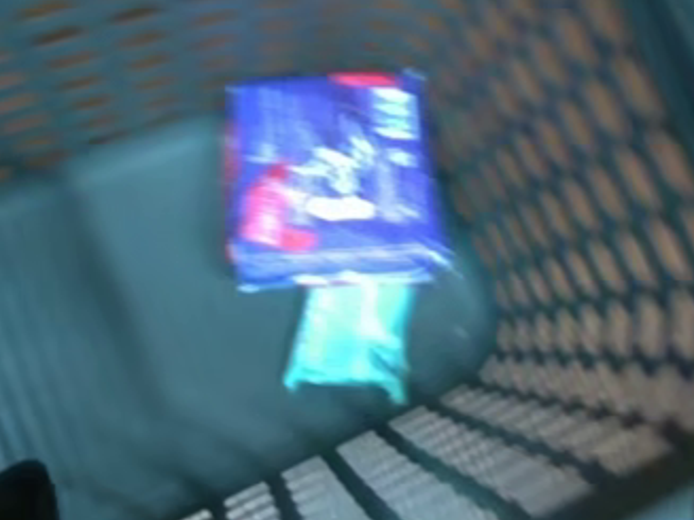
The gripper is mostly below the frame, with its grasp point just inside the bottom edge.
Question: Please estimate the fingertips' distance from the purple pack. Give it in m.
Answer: 0.296 meters

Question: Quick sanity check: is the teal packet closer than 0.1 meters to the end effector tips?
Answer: Nope

